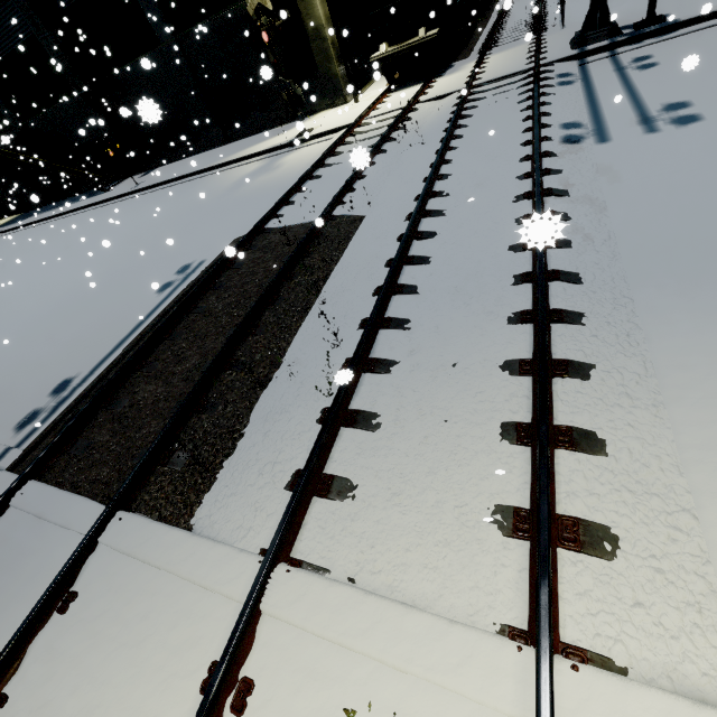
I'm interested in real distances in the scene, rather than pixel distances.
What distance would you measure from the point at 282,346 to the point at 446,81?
14514mm

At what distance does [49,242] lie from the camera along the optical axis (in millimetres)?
19328

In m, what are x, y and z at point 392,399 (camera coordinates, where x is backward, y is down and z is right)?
(-4.09, 0.47, 0.39)

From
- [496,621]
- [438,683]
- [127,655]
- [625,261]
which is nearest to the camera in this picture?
[438,683]

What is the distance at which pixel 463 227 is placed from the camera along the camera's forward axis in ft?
20.5

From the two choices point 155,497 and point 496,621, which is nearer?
point 496,621

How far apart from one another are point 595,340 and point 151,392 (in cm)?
626

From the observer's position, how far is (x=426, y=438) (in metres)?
3.60

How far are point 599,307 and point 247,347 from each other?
16.1 ft

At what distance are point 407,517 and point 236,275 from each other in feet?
22.2

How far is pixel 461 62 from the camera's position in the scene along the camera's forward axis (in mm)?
15875

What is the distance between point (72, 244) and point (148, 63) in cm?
1388

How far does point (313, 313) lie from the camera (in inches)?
238

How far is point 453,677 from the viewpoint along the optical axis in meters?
2.25

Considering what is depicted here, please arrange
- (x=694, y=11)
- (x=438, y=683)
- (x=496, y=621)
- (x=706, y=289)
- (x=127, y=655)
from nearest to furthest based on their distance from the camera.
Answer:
(x=438, y=683)
(x=496, y=621)
(x=127, y=655)
(x=706, y=289)
(x=694, y=11)

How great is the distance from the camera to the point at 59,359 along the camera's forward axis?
8.34 meters

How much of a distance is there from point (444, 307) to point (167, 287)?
24.9 ft

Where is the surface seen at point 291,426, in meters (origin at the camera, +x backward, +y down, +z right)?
(-4.27, 0.81, -0.79)

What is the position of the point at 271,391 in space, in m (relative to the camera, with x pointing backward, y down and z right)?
(-5.01, 0.46, -1.21)

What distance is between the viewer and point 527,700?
2.08 m

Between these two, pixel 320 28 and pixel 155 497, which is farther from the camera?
pixel 320 28

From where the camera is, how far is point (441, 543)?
2879 mm

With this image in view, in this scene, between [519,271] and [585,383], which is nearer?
[585,383]
